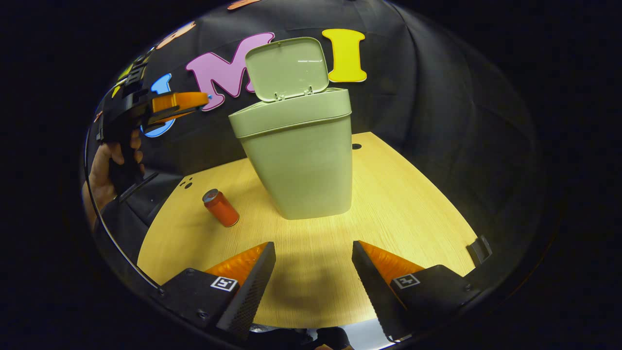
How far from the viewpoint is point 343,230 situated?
1.008 ft

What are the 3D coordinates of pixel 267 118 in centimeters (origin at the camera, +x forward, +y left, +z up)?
(20.2, 6.2, 9.9)

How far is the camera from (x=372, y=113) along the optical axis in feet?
1.91

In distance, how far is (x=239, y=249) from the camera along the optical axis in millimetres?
310

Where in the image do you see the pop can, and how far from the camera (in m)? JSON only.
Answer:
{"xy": [220, 208], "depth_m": 0.341}

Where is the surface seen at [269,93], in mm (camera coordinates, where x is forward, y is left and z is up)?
(323, 102, 242)

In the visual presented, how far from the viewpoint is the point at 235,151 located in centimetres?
66.2

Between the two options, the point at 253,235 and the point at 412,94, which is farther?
the point at 412,94

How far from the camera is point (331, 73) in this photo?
434 mm

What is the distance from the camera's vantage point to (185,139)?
1.730 feet

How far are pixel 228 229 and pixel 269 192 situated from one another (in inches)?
7.93

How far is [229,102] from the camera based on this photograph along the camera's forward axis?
1.515ft

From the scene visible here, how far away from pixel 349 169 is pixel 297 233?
192 mm

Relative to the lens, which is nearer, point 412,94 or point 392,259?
point 392,259

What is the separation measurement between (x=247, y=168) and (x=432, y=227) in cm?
68.4

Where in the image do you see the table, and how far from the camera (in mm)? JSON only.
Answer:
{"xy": [403, 214], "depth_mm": 299}

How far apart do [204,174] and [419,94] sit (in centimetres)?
113.3

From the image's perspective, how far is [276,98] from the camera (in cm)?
33.4

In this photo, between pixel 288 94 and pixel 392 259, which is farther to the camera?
pixel 288 94
